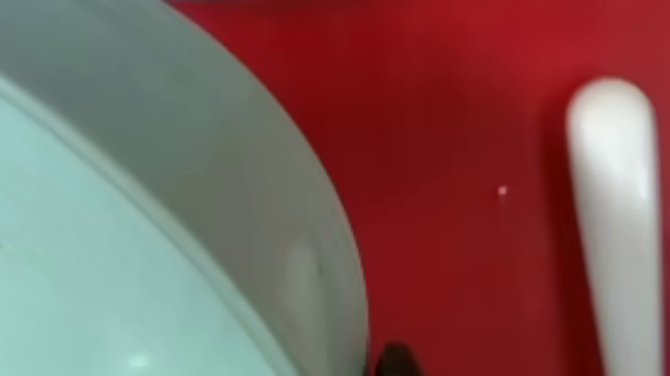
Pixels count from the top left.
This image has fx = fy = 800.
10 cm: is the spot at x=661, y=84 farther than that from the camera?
yes

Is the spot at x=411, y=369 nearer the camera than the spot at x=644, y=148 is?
yes

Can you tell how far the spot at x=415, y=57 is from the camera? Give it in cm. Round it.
The depth is 19 cm.

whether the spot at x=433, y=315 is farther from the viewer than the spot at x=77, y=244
yes

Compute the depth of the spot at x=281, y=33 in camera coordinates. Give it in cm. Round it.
Looks like 19 cm.

